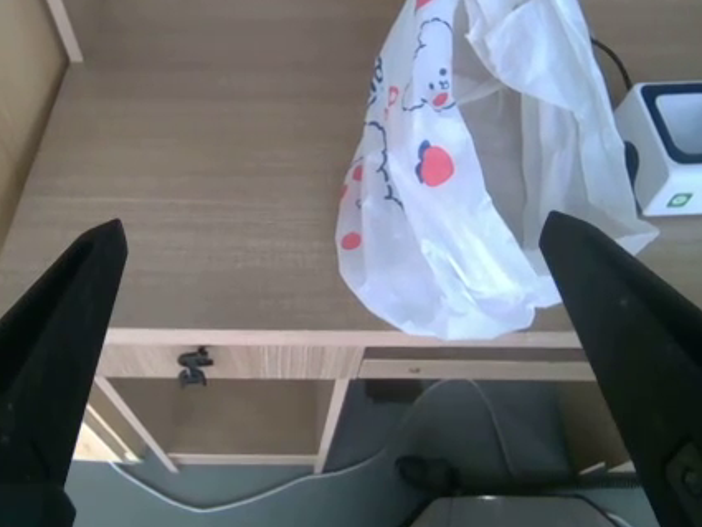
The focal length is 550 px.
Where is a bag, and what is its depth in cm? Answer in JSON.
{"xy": [491, 149], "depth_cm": 54.5}
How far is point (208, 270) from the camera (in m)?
0.467
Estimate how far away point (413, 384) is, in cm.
115.0
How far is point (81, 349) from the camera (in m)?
0.103
